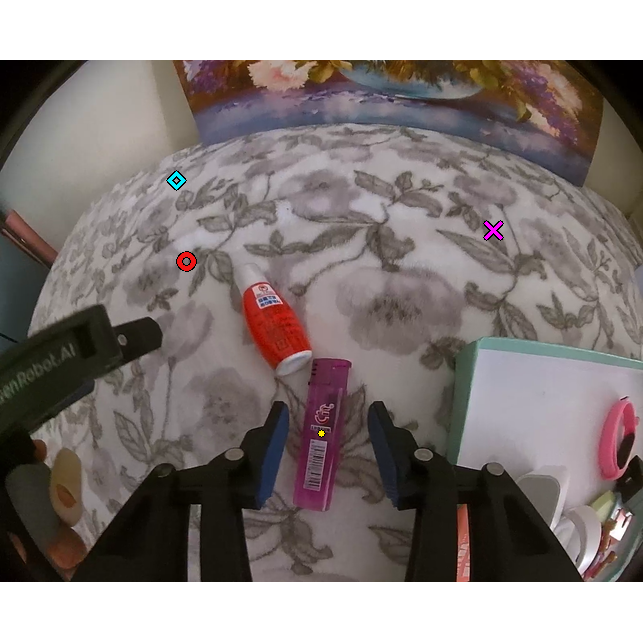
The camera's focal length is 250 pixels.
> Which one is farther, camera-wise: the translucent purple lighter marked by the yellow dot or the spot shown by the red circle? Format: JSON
{"answer": "spot shown by the red circle"}
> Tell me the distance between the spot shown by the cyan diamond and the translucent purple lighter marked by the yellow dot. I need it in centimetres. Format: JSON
{"answer_cm": 36.1}
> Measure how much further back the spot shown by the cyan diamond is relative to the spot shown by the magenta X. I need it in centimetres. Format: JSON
{"answer_cm": 9.4}
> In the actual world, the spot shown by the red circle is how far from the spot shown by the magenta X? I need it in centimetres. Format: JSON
{"answer_cm": 25.4}
